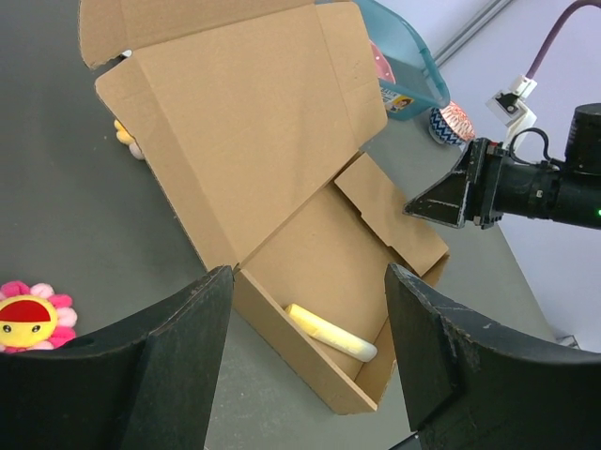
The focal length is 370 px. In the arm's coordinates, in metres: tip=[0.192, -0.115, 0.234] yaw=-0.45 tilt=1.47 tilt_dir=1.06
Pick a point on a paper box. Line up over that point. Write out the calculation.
Paper box: pixel (247, 100)
Where the gripper would land: (163, 370)
Gap right in the image ≈ -0.004 m
Gap up in the image ≈ 0.211 m
Image right, in the arm's axes = (cos(yaw), sin(yaw)) = (cos(-0.45), sin(-0.45)) = (0.900, -0.435)
Image up, in the arm's axes = (-sin(yaw), cos(yaw)) = (0.435, 0.900)
Move = gap right × image right + gap up × image up = -0.004 × (0.900, -0.435) + 0.211 × (0.435, 0.900) = (0.088, 0.192) m
New position = tip + move = (0.192, -0.115) + (0.088, 0.192) = (0.280, 0.077) m
Length of the move = √(0.088² + 0.192²) = 0.211 m
Already lined up (within 0.02 m)? 0.211 ≥ 0.02, so no
